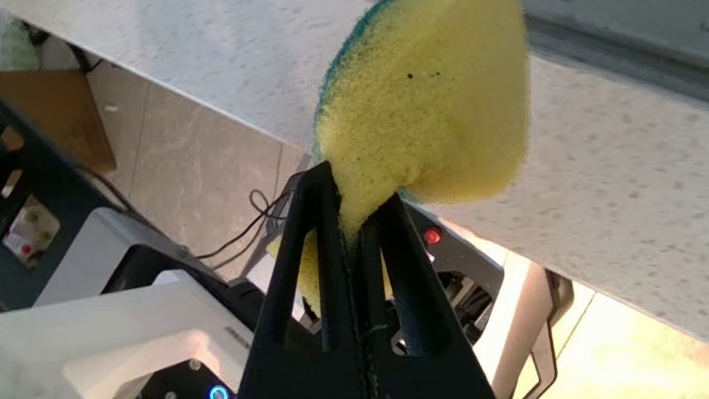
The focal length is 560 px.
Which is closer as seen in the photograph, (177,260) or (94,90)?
(177,260)

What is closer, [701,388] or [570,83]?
[570,83]

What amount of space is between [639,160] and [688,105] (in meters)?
0.030

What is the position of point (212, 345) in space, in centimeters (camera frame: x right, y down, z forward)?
(-10.4, 10.7, 40.0)

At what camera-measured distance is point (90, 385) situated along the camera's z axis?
28.4 centimetres

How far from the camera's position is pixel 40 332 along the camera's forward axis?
0.890 ft

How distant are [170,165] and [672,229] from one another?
1.408m

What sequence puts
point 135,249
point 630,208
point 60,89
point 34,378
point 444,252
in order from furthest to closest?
point 60,89 > point 444,252 > point 135,249 > point 630,208 > point 34,378

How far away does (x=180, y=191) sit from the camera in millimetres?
1512

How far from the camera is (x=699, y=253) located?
0.274m

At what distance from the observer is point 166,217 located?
1.548 m

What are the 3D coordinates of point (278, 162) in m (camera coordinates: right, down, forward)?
(-0.190, -0.091, 1.372)

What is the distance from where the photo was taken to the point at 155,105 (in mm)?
1511

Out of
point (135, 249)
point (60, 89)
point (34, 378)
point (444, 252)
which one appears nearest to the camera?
point (34, 378)

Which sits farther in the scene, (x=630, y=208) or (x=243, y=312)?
(x=243, y=312)

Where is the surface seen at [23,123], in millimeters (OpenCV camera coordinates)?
(-316, -72, 504)

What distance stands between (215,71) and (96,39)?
0.119 m

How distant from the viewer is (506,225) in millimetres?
308

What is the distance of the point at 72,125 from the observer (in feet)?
4.976

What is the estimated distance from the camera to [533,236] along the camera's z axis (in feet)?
0.994

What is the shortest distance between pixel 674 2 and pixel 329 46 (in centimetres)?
26.8

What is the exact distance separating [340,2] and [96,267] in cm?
30.2

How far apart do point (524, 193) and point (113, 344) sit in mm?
241
